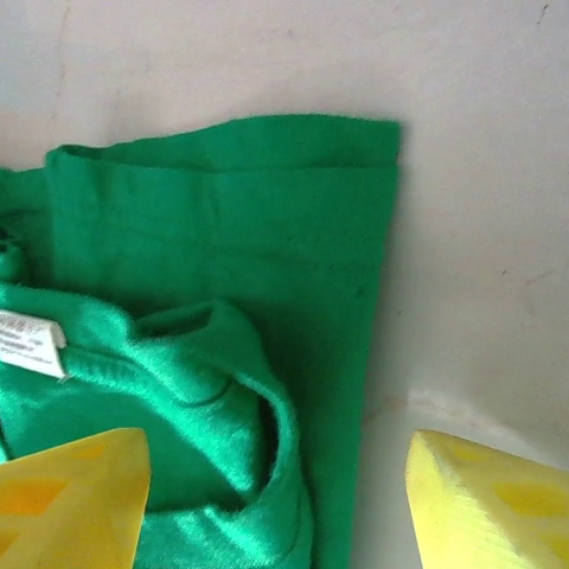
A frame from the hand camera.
Distance of the neck label from the lens?
Answer:
14.6 cm
How far must the jaws travel forward to reach the level of the t-shirt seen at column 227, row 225?
Answer:
4.2 cm
what's the in-plane offset to the t-shirt from the tool tip's line
Answer:
left 1.3 cm, then up 3.3 cm
Say whether the neck label is left of the gripper. Yes or no?
Answer:
yes
